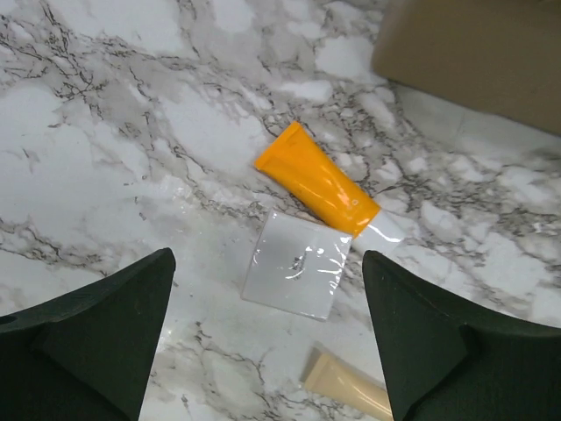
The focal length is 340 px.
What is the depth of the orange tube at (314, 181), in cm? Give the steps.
Physical size ≈ 9.1 cm
Opposite edges: (273, 142), (364, 228)
Size in pixels = √((364 - 273)² + (228 - 142)²) = 125 px
Depth = focal length · physical size / size in pixels = 340 · 9.1 / 125 = 24.8 cm
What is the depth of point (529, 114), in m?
0.257
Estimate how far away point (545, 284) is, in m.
0.274
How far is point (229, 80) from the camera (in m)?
0.262
